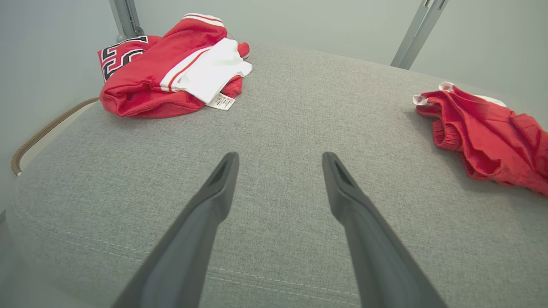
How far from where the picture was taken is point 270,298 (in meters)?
0.170

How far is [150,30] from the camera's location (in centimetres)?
79.8

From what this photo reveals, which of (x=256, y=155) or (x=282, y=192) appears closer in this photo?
(x=282, y=192)

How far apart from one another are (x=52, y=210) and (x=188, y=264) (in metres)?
0.219

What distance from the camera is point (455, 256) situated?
0.188m

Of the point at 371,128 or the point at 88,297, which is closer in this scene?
the point at 88,297

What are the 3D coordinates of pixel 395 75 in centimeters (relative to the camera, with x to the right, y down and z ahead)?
(24.8, -14.7, 41.9)

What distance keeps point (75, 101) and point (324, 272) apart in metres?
0.738

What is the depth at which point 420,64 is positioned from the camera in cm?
73.4

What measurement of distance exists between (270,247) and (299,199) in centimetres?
5.1

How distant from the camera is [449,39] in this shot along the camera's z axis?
0.663 m

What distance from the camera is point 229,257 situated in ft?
0.579

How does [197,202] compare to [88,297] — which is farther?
[88,297]

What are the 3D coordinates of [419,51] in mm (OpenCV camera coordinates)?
(506, -332, 703)

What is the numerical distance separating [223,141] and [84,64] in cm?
62.5

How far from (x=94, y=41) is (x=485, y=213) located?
0.926 meters

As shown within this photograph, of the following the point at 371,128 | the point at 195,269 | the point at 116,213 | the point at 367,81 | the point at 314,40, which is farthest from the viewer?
the point at 314,40

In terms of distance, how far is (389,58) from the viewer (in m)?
0.735

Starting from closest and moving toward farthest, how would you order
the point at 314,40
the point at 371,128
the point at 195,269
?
the point at 195,269
the point at 371,128
the point at 314,40

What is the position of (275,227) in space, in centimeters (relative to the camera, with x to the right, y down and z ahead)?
(0.2, 7.3, 18.9)

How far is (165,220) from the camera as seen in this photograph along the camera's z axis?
18.4cm

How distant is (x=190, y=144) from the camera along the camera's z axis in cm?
23.0

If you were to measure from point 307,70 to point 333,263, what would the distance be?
12.12 inches
